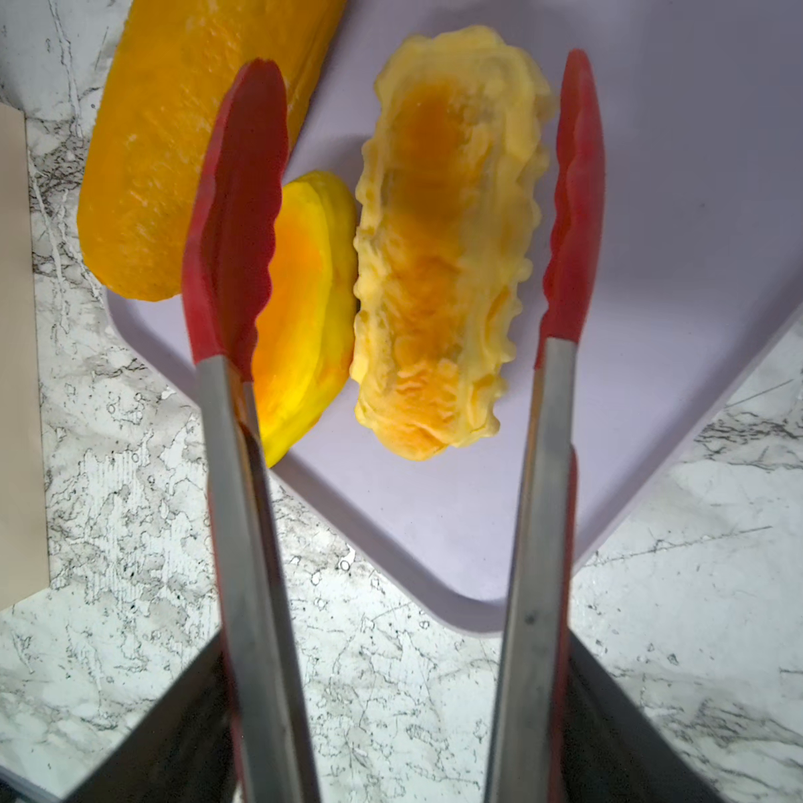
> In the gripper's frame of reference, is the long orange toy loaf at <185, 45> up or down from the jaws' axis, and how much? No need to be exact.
Move the gripper 12 cm up.
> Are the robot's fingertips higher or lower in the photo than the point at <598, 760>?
The robot's fingertips are higher in the photo.
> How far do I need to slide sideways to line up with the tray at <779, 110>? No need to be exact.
Approximately 14 cm right.
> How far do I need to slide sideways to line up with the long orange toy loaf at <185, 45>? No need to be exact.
Approximately 7 cm left.
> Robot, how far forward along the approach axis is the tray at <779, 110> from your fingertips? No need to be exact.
Approximately 12 cm.
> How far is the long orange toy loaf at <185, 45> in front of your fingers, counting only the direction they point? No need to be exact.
Still 14 cm.
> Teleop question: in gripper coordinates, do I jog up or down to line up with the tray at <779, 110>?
It's up in the gripper's frame.
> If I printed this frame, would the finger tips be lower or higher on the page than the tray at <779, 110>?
The finger tips are lower in the frame.
